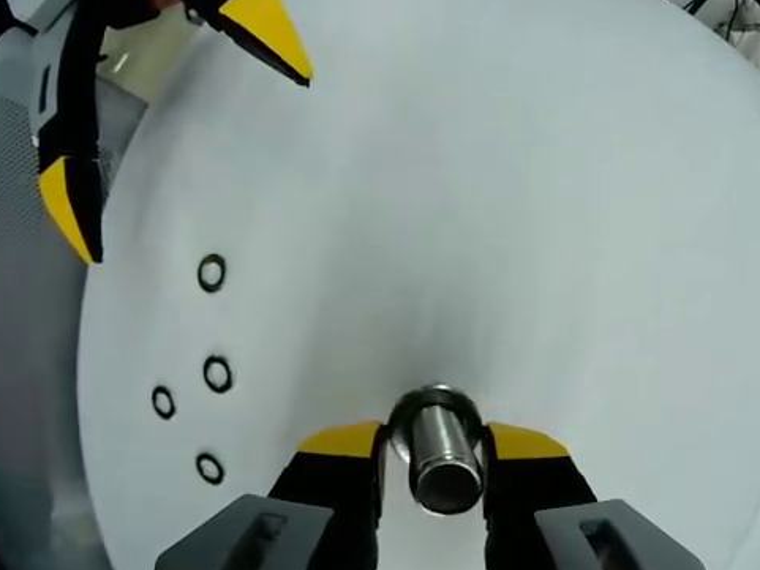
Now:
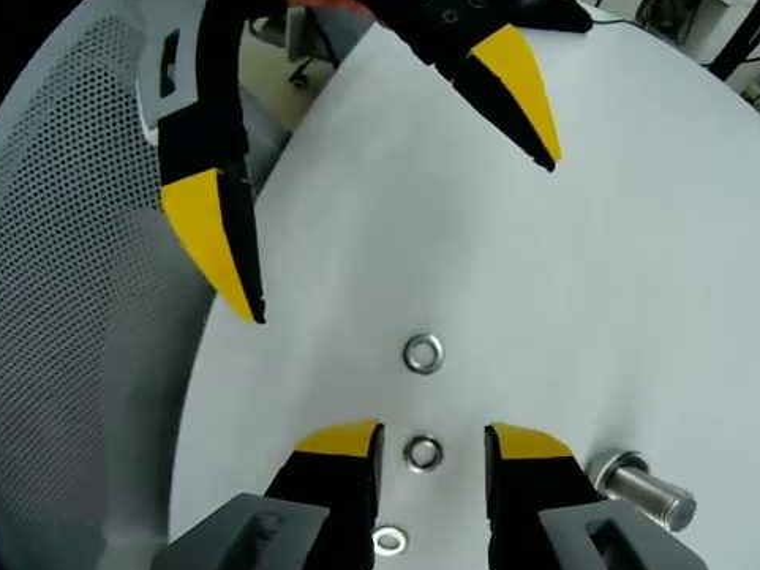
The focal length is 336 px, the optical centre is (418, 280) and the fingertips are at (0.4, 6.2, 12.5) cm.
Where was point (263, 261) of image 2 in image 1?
[105, 216]
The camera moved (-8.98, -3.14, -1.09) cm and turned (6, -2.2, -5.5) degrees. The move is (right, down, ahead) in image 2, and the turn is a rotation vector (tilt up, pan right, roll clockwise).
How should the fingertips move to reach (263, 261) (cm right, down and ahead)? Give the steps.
In image 1: (105, 216)
Lens distortion: too large to triangulate
Estimated depth ≈ 16.5 cm
Right of the camera ≈ -8.3 cm
Down from the camera ≈ -1.0 cm
Offset = (right, down, depth) − fingertips = (-8.3, -1.0, 16.5) − (0.4, 6.2, 12.5) = (-8.7, -7.2, 4.0) cm
If I closed now, would that point be between the fingertips? no
